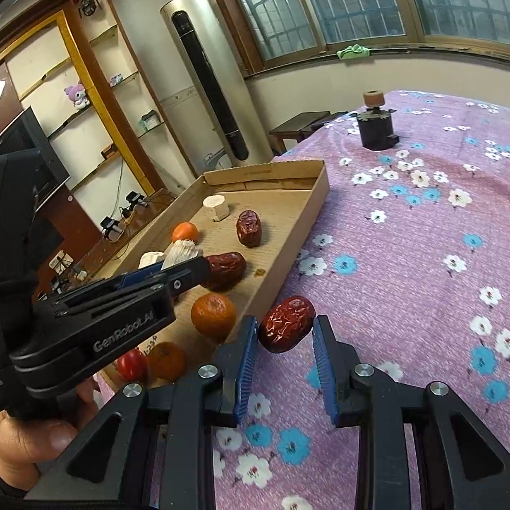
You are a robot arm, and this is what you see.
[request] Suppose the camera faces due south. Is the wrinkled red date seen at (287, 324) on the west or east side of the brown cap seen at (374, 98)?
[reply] East
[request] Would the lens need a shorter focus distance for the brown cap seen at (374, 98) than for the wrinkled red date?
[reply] No
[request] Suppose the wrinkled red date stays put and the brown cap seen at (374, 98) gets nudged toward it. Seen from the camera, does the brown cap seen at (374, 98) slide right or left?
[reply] Left
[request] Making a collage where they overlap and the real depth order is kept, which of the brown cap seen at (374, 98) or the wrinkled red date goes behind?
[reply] The brown cap
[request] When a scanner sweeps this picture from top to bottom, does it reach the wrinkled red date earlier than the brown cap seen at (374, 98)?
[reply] No
